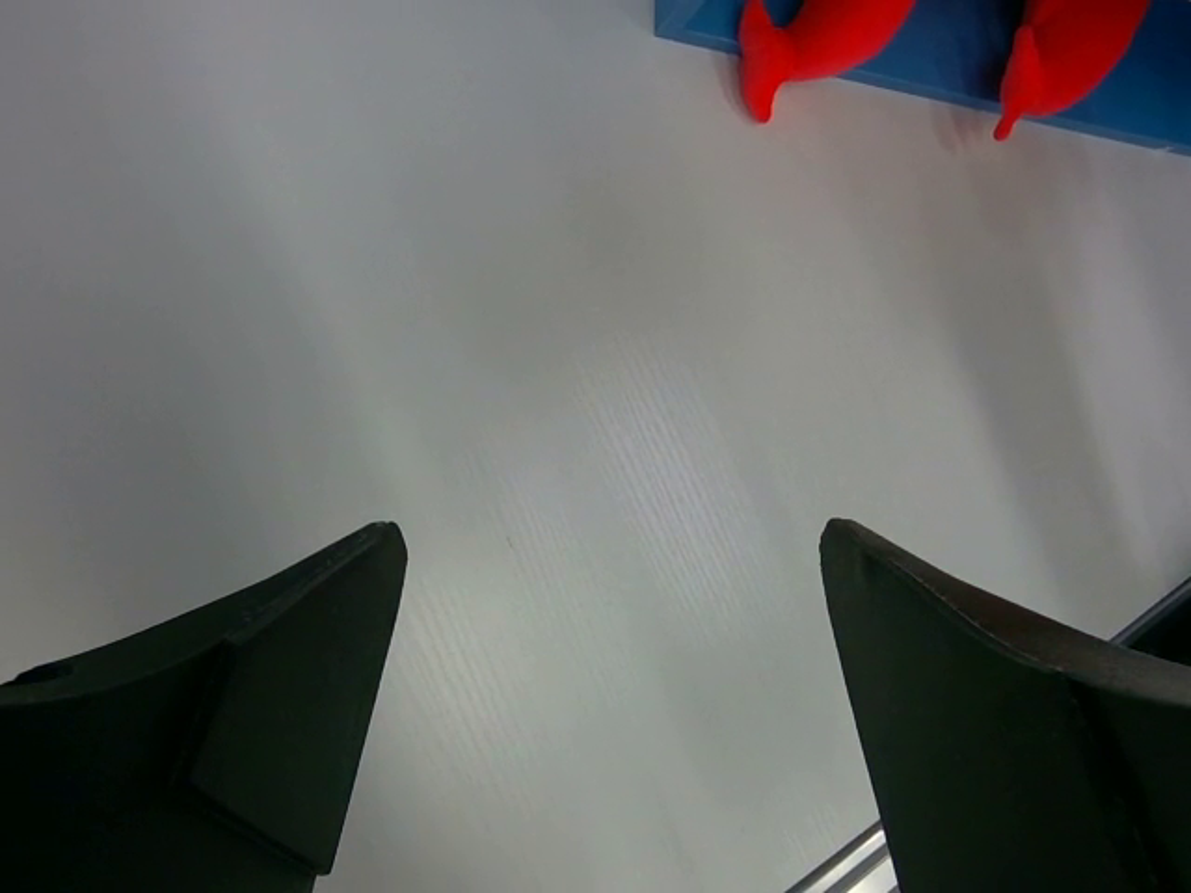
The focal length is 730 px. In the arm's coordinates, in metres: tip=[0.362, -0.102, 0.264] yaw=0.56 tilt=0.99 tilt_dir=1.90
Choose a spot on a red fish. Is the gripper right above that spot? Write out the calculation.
Red fish: pixel (832, 36)
Spot straight below the gripper: (460, 521)
Error right in the picture ≈ 0.198 m
Error up in the picture ≈ 0.274 m
Picture right, in the arm's axes = (cos(yaw), sin(yaw)) = (cos(0.56), sin(0.56)) = (0.847, 0.531)
Picture up, in the arm's axes = (-sin(yaw), cos(yaw)) = (-0.531, 0.847)
Move = error right × picture right + error up × picture up = 0.198 × (0.847, 0.531) + 0.274 × (-0.531, 0.847) = (0.022, 0.337) m
Target = tip + move = (0.362, -0.102) + (0.022, 0.337) = (0.384, 0.235) m
Length of the move = √(0.022² + 0.337²) = 0.338 m
Lined up (within 0.02 m)? 0.338 ≥ 0.02, so no
